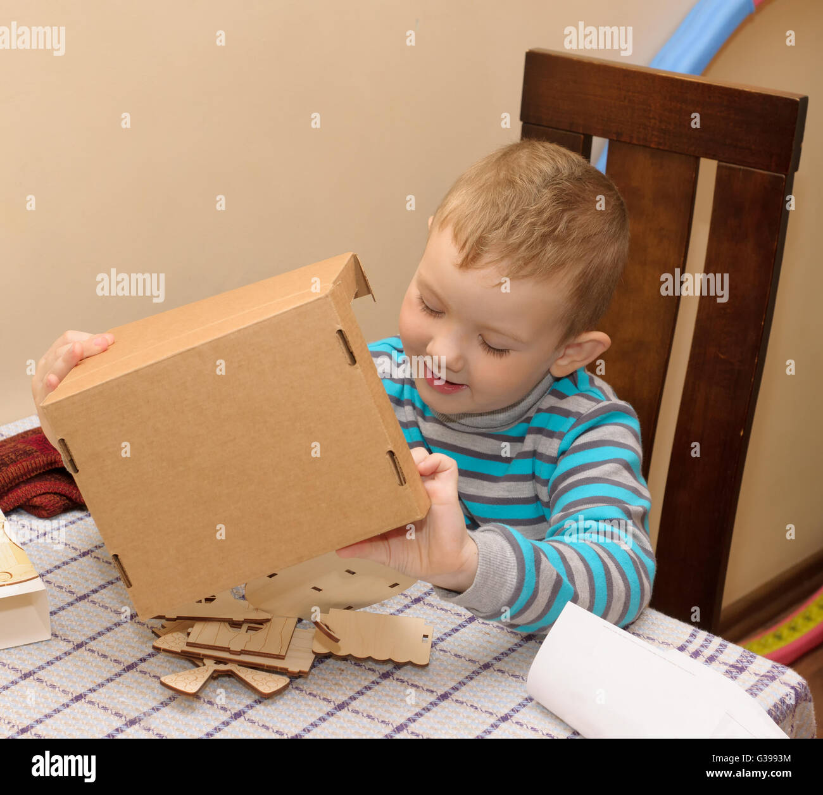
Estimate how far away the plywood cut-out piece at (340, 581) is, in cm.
68.0
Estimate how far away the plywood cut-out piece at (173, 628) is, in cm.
65.9
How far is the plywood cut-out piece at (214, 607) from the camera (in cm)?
66.2
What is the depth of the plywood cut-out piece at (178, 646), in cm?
62.5
